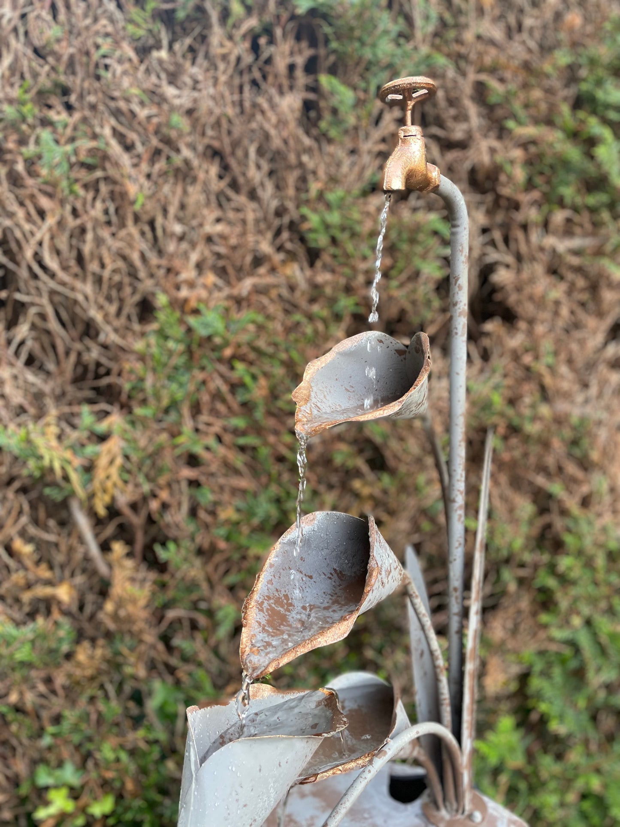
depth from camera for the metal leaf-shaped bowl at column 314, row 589 65.0 centimeters
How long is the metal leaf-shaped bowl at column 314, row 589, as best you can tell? 14.4 centimeters
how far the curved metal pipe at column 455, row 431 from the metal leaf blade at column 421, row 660 24.9 centimeters
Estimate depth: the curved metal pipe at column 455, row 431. 78.4 centimeters
